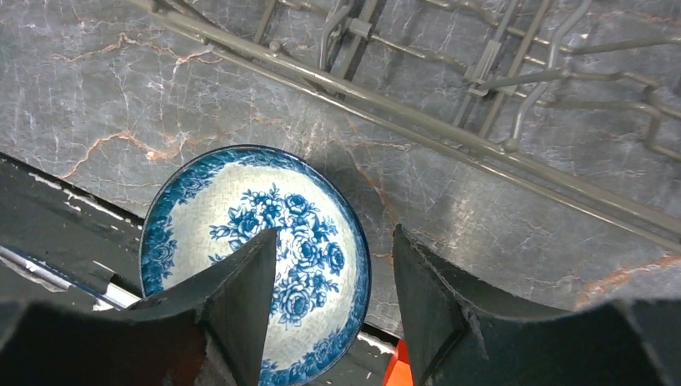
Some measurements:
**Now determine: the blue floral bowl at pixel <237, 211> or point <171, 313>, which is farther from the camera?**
It's the blue floral bowl at pixel <237, 211>.

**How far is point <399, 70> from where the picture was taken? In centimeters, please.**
Looks like 20.7 centimeters.

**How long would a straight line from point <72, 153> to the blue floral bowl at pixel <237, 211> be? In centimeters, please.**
About 14.4 centimeters apart.

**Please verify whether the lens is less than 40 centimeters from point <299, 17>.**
yes

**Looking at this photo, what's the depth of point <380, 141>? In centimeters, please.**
Close to 21.1 centimeters.

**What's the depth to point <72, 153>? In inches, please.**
10.1 inches, roughly.

